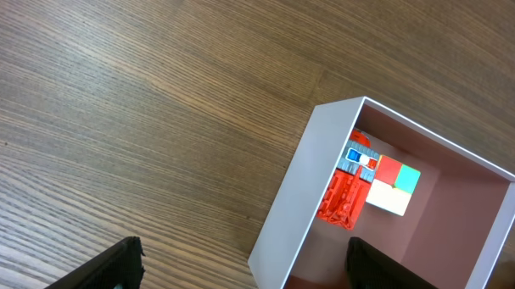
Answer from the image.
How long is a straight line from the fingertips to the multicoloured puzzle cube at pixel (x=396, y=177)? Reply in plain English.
The Euclidean distance from the gripper fingertips to the multicoloured puzzle cube at pixel (x=396, y=177) is 23.1 centimetres.

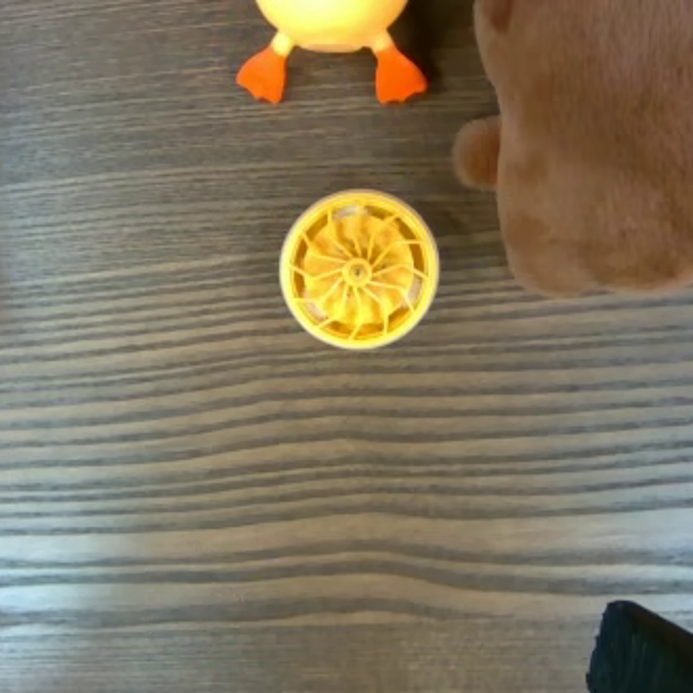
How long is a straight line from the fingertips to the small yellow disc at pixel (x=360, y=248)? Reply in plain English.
The Euclidean distance from the gripper fingertips to the small yellow disc at pixel (x=360, y=248) is 14.8 centimetres.

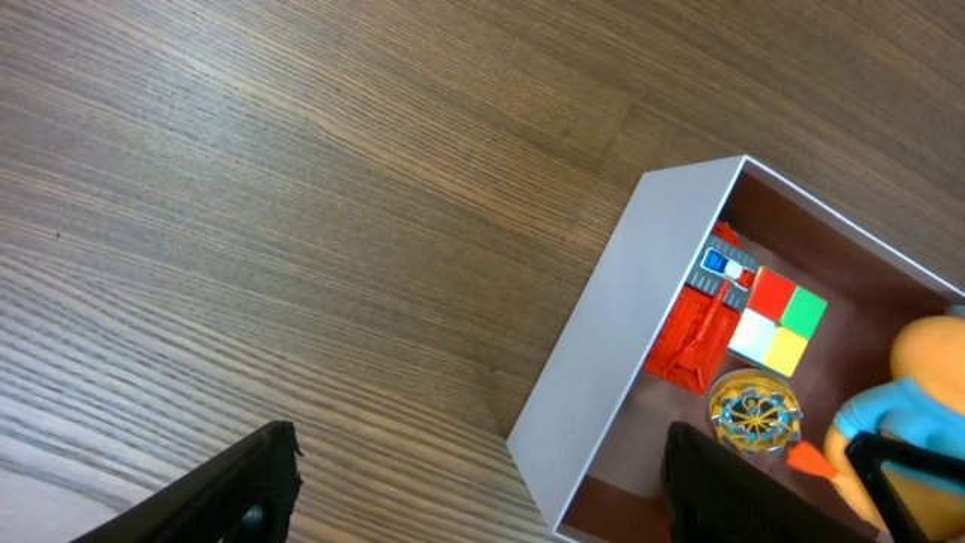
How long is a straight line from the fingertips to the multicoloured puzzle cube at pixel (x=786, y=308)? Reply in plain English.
The Euclidean distance from the gripper fingertips to the multicoloured puzzle cube at pixel (x=786, y=308) is 24.2 centimetres.

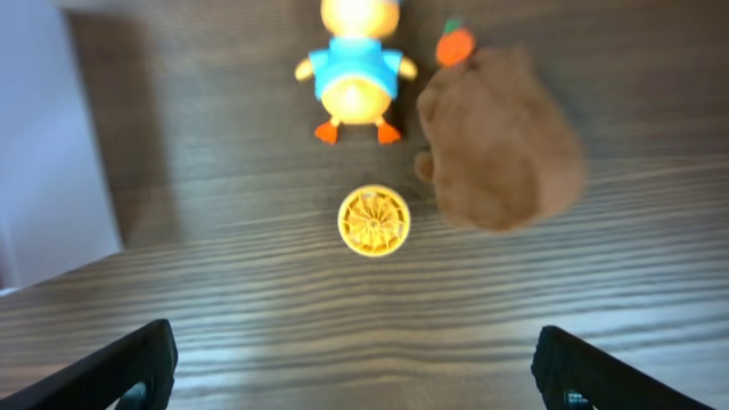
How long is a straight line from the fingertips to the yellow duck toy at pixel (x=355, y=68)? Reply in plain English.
The Euclidean distance from the gripper fingertips to the yellow duck toy at pixel (x=355, y=68) is 17.8 centimetres.

